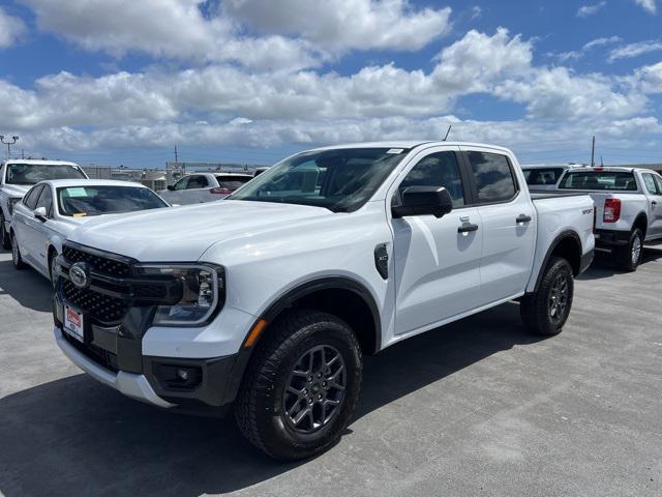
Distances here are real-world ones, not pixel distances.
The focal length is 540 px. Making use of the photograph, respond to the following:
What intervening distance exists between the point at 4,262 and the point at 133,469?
8368 millimetres

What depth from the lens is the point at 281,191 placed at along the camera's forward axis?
4289mm

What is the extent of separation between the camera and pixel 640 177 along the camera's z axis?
34.1 feet

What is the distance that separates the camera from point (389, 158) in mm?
3959

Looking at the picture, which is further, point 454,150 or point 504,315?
point 504,315

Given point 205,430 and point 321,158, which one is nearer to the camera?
point 205,430

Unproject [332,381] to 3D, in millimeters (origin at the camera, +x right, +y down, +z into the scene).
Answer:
(9, 795, 3227)

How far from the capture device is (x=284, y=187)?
4.32m

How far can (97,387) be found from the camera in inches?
165

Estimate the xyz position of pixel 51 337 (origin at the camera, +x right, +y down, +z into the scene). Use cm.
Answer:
(-282, 89, 543)

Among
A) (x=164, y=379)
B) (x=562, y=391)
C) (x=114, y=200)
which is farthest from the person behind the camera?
(x=114, y=200)

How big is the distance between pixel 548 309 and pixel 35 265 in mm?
6759

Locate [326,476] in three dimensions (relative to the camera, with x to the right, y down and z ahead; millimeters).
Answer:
(-26, 1269, 3002)

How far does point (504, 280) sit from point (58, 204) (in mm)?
5792

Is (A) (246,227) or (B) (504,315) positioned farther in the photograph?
(B) (504,315)

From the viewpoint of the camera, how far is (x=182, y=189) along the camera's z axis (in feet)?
53.8

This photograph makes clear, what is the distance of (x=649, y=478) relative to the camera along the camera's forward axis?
2982mm

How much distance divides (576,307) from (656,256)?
658cm

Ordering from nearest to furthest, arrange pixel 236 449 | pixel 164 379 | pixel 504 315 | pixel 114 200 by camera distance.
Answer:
pixel 164 379, pixel 236 449, pixel 504 315, pixel 114 200

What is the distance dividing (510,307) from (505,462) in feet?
13.1

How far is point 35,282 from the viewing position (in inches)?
318

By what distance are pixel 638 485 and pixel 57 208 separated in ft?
22.9

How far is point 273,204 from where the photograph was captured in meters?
3.94
